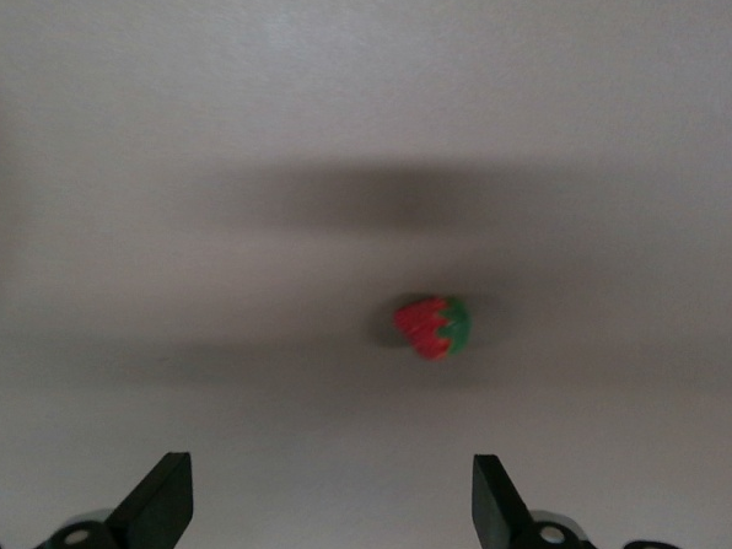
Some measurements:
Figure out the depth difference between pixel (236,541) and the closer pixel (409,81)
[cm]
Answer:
8.8 cm
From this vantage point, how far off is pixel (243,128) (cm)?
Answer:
21.8 cm
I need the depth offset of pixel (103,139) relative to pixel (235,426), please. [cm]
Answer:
-5.3 cm
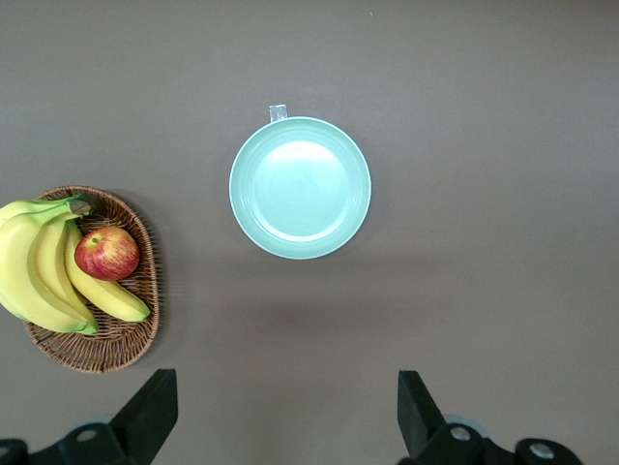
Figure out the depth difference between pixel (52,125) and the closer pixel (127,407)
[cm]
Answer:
41.9 cm
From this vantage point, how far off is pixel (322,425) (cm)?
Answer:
60.2 cm
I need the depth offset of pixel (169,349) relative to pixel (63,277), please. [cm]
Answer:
8.0 cm
